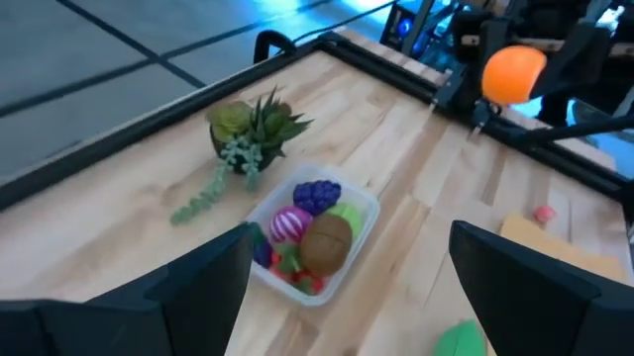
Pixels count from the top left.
distance camera the orange toy fruit near column 516, row 64 About 28.2 cm.
State whether the orange toy fruit near column 516, row 64 appears left or right of the gripper. Right.
Hand frame: the orange toy fruit near column 516, row 64's up/down offset from the tool axis? 5.6 cm up.
